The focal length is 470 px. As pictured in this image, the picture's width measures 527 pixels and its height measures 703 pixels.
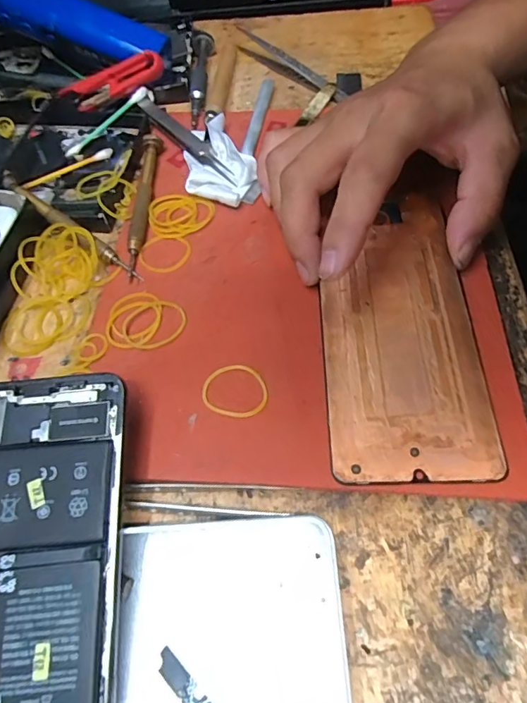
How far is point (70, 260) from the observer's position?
267 mm

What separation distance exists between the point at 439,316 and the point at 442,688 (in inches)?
5.53

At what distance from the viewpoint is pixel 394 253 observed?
0.793 ft

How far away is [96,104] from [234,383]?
234mm

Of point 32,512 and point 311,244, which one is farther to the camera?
point 311,244

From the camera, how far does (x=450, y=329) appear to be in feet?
0.721

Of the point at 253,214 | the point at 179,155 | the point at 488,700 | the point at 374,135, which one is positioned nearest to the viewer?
the point at 488,700

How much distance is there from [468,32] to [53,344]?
0.283 meters

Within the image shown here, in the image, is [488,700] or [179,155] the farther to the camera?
[179,155]

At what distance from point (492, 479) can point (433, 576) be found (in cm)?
4.3

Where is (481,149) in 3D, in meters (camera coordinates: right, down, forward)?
(0.109, -0.101, 0.225)

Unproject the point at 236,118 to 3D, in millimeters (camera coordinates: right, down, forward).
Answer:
(-19, -164, 316)

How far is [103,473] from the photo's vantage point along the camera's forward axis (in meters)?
0.192

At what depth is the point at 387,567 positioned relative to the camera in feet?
0.619

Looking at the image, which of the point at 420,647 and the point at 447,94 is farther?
the point at 447,94

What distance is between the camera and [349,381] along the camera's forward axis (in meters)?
0.215

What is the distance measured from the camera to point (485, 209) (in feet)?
0.742

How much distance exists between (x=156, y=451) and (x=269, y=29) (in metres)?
0.364

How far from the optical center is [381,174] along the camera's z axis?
19.7 cm

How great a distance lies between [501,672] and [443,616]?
0.022 meters

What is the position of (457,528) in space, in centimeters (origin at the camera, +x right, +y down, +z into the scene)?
(7.5, 6.7, 19.2)

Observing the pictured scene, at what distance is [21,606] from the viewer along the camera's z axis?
177mm

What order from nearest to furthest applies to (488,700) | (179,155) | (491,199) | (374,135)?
(488,700) < (374,135) < (491,199) < (179,155)
